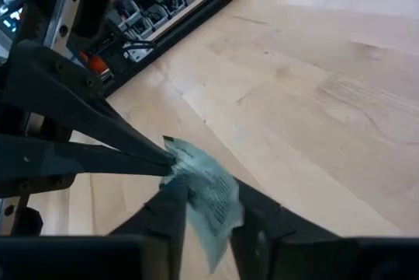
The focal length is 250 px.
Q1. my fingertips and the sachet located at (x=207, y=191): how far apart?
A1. 0.5 inches

